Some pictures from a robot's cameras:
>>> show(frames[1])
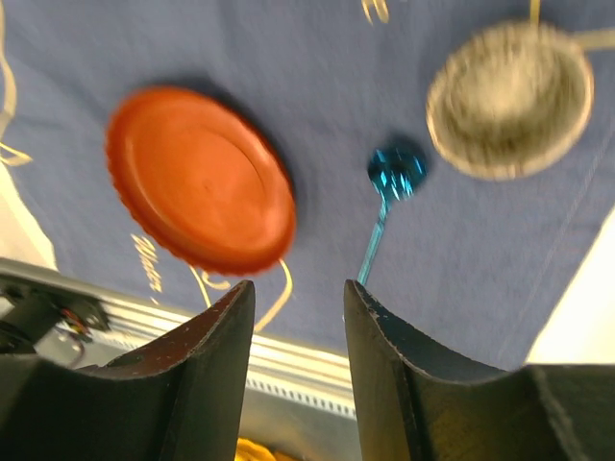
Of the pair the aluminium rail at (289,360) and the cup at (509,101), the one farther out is the aluminium rail.
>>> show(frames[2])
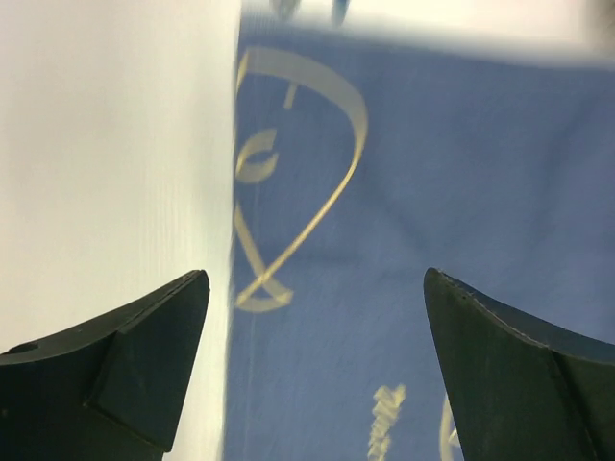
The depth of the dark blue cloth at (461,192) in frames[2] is 33 cm.
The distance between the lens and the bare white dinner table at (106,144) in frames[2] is 31 cm.
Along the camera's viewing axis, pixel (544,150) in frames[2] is 33 cm out.
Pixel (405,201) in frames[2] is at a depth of 33 cm.
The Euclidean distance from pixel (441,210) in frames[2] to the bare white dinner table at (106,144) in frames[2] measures 29 cm.
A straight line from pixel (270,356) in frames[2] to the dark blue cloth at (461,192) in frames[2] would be 22 cm long.
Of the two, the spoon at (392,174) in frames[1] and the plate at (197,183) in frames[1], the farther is the plate.
